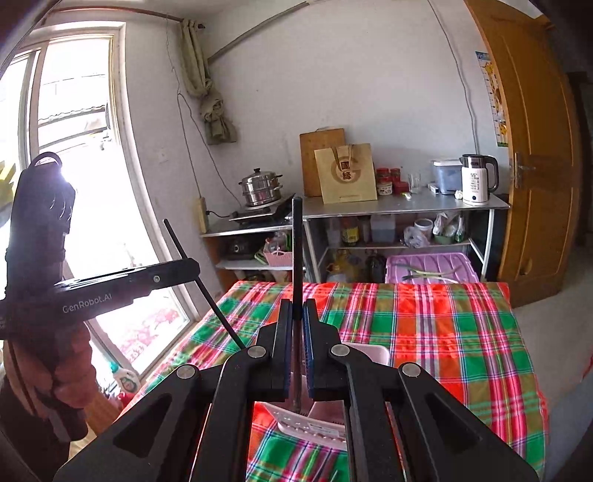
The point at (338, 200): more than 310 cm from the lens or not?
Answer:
No.
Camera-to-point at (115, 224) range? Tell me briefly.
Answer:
Approximately 138 cm.
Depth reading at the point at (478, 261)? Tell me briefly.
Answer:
Close to 103 cm.
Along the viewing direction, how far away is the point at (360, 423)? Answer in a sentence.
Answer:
It's 5 cm away.
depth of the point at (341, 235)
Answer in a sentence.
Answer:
I'd say 150 cm.
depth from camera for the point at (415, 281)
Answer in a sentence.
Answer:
It's roughly 109 cm from the lens.
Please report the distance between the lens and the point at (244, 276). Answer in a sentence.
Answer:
The point at (244, 276) sits about 170 cm away.
